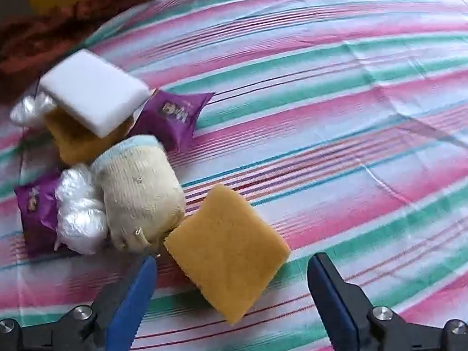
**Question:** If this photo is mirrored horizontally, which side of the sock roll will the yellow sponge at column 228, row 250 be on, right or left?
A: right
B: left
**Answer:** B

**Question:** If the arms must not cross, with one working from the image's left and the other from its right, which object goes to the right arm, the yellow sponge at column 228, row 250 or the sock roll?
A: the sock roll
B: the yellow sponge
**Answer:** B

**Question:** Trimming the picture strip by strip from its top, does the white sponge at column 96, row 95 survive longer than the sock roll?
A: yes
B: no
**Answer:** B

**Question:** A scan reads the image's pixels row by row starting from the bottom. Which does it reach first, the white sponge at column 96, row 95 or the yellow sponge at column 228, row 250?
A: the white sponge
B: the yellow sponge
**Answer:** B

